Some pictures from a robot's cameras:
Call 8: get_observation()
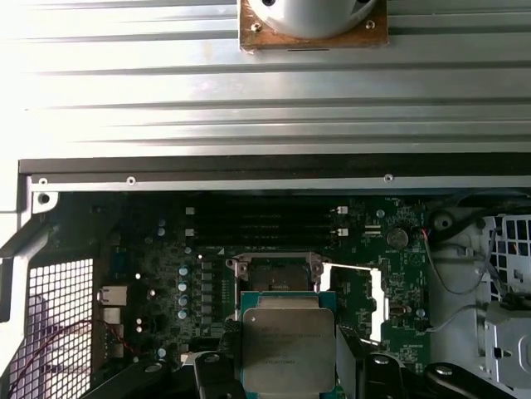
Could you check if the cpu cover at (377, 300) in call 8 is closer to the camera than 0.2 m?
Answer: No.
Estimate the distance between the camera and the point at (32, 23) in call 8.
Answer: 0.377 m.
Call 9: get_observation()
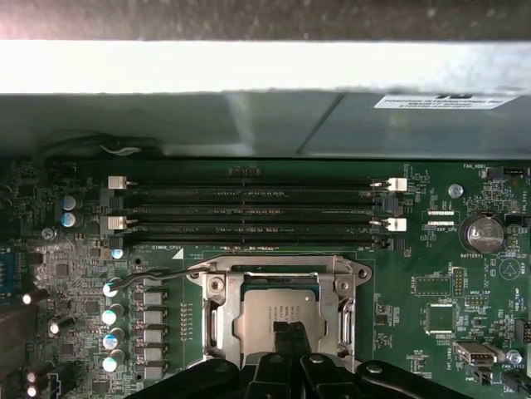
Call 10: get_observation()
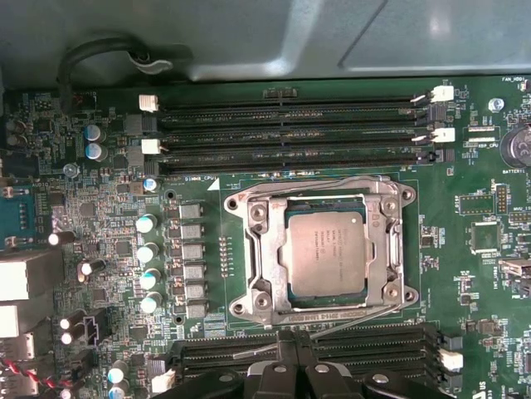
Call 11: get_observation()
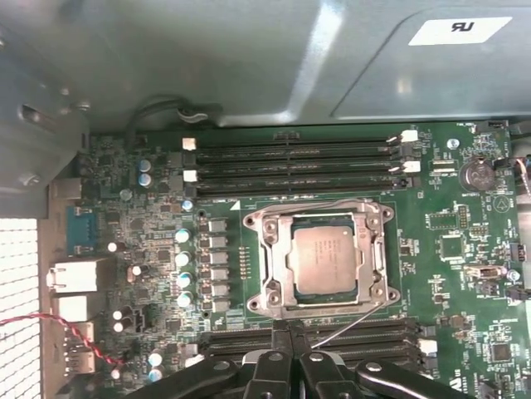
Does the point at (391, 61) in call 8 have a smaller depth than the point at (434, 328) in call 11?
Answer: No.
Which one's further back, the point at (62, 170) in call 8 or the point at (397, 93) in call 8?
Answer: The point at (397, 93) in call 8.
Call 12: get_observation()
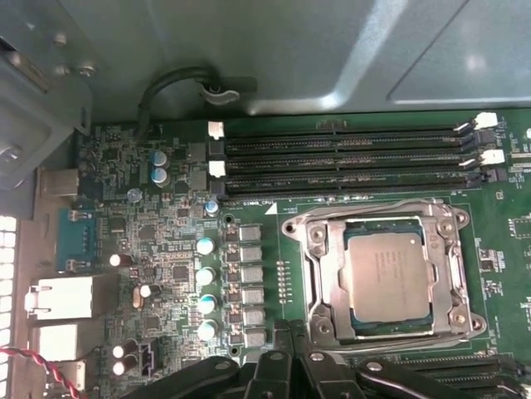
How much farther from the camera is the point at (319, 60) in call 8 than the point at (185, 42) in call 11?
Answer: 0.224 m.
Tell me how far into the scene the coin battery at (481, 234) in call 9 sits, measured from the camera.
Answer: 0.179 m.
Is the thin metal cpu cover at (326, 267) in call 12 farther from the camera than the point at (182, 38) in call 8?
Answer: No.
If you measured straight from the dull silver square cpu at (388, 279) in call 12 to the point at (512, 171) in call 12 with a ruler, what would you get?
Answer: 0.099 m.
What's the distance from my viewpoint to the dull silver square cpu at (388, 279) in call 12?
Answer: 0.164 m.
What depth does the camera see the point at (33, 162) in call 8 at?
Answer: 0.180 m.
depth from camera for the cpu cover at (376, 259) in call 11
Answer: 0.217 m.
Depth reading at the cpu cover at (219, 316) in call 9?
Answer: 0.177 m.
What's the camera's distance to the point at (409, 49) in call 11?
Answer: 0.134 m.
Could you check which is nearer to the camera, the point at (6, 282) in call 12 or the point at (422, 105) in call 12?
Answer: The point at (6, 282) in call 12.
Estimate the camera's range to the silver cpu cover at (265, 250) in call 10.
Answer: 0.168 m.
